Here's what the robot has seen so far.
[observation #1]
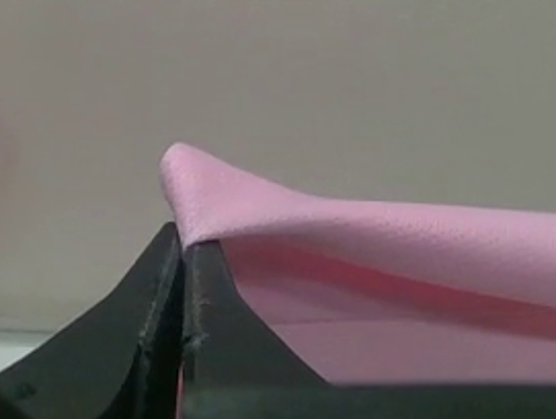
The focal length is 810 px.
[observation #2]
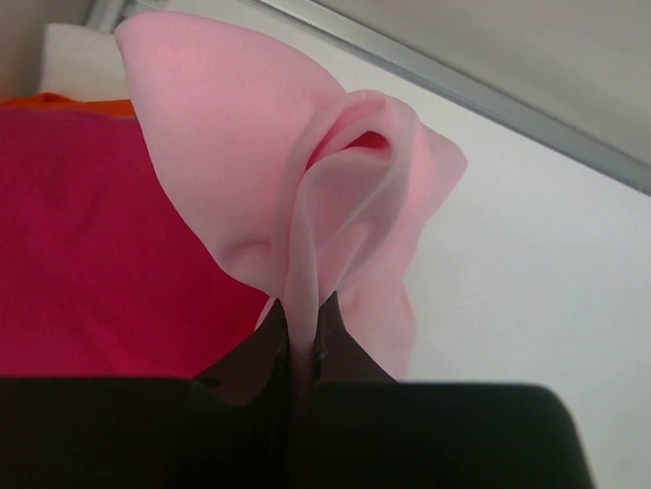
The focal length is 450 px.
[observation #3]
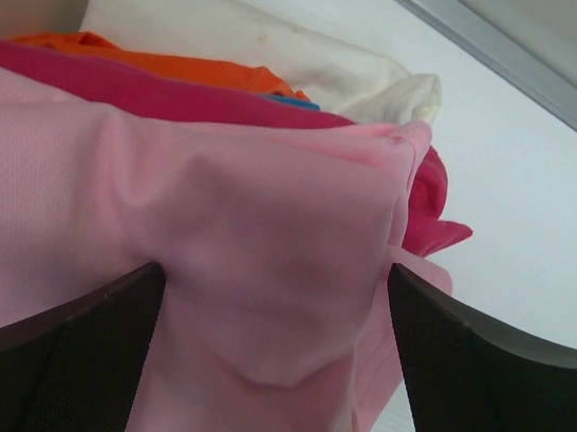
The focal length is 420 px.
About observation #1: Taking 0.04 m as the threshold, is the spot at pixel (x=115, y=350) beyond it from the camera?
yes

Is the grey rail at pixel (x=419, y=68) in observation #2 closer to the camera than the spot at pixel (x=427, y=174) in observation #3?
no

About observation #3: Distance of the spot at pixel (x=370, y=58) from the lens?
approximately 0.248 m

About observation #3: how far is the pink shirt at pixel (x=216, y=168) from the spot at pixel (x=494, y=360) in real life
approximately 0.086 m

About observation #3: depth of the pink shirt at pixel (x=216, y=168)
approximately 0.122 m

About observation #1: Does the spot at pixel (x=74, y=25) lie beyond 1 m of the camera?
no

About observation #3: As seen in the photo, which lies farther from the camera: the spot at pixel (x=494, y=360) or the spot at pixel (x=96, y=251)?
the spot at pixel (x=96, y=251)

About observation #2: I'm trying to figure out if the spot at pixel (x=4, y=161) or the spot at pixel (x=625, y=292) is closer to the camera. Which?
the spot at pixel (x=4, y=161)

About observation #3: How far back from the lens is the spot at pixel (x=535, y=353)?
approximately 0.072 m

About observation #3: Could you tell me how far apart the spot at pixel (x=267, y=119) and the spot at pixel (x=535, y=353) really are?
approximately 0.107 m

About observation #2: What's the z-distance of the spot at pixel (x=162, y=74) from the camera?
approximately 0.156 m

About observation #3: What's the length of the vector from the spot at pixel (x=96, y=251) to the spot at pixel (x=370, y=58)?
approximately 0.194 m

